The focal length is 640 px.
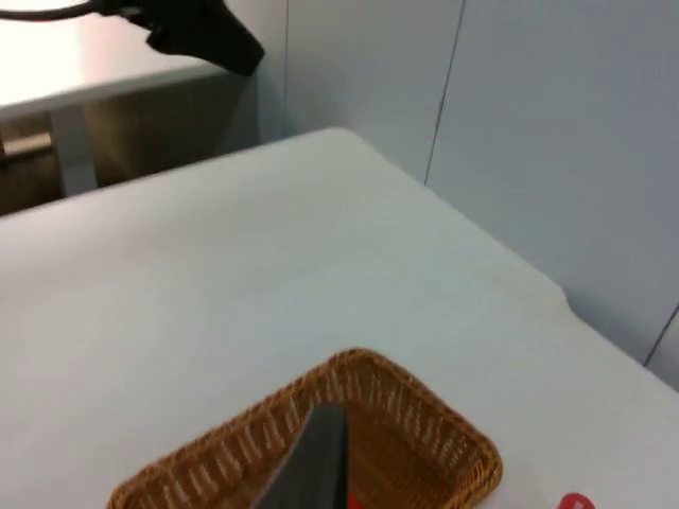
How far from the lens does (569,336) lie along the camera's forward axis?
799mm

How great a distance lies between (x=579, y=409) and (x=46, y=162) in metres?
2.34

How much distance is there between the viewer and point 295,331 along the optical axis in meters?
0.75

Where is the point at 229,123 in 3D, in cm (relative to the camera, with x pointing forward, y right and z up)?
(155.3, -26.0, 35.9)

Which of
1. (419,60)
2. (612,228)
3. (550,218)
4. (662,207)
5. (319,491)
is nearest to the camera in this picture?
(319,491)

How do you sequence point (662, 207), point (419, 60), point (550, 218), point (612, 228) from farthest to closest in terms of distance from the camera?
point (419, 60), point (550, 218), point (612, 228), point (662, 207)

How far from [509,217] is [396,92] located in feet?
0.92

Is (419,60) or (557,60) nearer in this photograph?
(557,60)

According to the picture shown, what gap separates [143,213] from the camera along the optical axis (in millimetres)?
892

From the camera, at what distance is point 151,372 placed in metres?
0.68

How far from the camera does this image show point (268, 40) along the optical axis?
50.63 inches

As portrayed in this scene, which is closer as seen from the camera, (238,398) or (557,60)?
(238,398)

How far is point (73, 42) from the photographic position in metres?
1.33

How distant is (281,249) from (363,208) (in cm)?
16.5

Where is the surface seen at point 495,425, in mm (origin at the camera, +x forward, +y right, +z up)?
(678, 164, -160)

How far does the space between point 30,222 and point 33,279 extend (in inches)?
4.62

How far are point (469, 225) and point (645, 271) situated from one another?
266 millimetres

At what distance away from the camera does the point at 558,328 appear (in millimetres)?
809

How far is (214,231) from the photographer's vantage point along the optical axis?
88.0cm

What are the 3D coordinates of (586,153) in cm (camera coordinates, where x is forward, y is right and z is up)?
(77.9, 29.6, 14.3)

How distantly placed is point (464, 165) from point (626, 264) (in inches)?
10.86

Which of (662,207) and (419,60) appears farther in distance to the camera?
(419,60)

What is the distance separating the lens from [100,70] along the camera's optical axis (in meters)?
1.26
